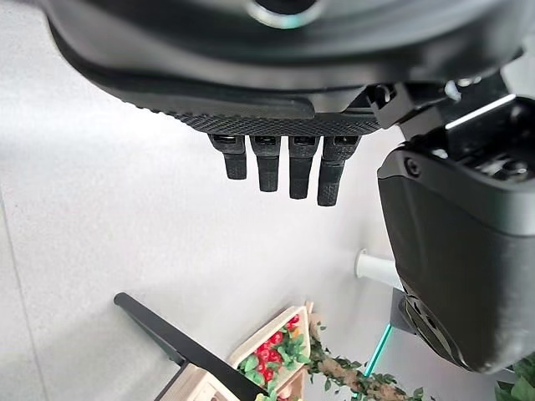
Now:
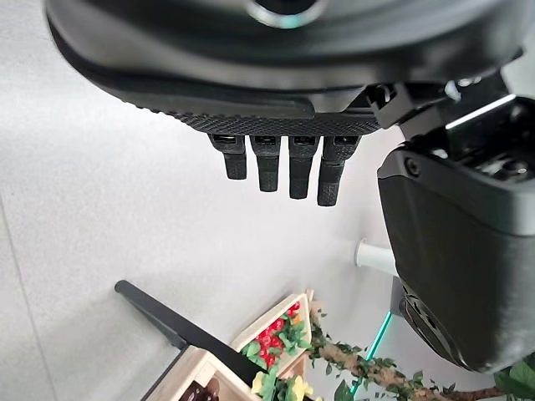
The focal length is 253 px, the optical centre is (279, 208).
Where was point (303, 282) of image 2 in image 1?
[303, 294]
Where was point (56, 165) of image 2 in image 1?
[60, 178]
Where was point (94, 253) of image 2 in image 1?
[95, 265]
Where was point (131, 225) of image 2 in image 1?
[133, 237]
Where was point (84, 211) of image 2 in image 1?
[87, 223]
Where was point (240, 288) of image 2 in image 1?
[239, 300]
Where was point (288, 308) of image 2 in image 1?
[287, 321]
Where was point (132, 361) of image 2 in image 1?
[129, 375]
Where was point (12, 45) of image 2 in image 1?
[21, 59]
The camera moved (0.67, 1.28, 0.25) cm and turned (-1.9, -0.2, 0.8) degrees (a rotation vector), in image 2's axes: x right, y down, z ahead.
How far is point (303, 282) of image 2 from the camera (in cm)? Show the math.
Same point in image 1: (303, 294)
Lens distortion: small
Without the rotation = (303, 294) rotated by (1.9, 0.2, -0.8) degrees = (305, 284)
Disparity in x = 305 − 303 = 2 px, too small to triangulate
Estimated depth ≈ 137.2 cm
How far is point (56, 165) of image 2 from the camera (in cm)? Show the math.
Same point in image 1: (60, 178)
Lens distortion: small
Without the rotation = (60, 178) rotated by (1.9, 0.2, -0.8) degrees = (60, 173)
Disparity in y = 173 − 165 = 8 px, too small to triangulate
Estimated depth ≈ 50.2 cm
